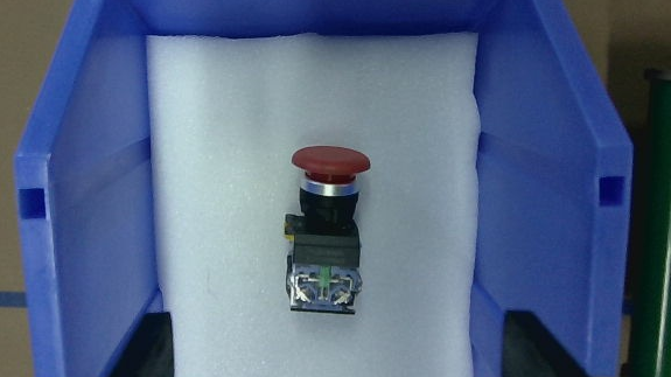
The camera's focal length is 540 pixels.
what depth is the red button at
Around 0.25 meters
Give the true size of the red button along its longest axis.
Around 0.03 meters
